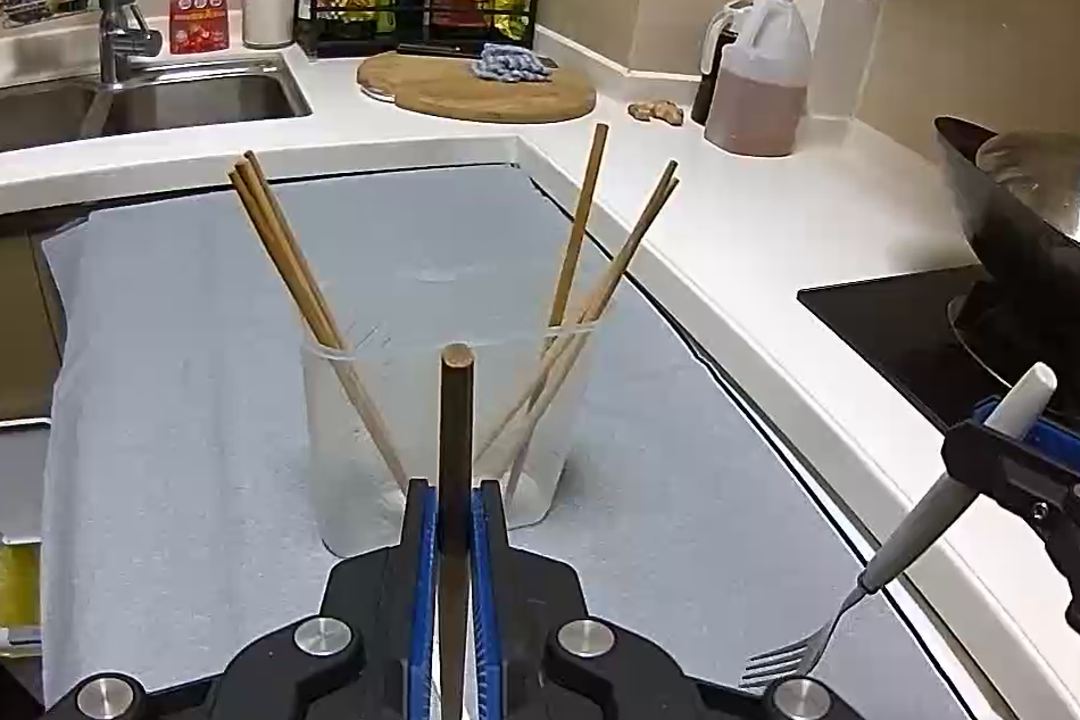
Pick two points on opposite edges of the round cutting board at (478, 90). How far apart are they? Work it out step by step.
Actual size: about 33.6 cm
Edges: (358, 78), (595, 102)
Size in pixels = sqrt((595 - 358)^2 + (102 - 78)^2) = 238 px
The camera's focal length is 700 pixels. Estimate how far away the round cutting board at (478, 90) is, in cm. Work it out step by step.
Depth = focal length * actual size / size in pixels = 700 * 33.6 / 238 = 98.8 cm
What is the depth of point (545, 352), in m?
0.346
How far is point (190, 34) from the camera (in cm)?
107.8
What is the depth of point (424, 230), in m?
0.699
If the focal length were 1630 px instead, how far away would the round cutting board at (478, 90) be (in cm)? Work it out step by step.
Depth = focal length * actual size / size in pixels = 1630 * 33.6 / 238 = 230.1 cm
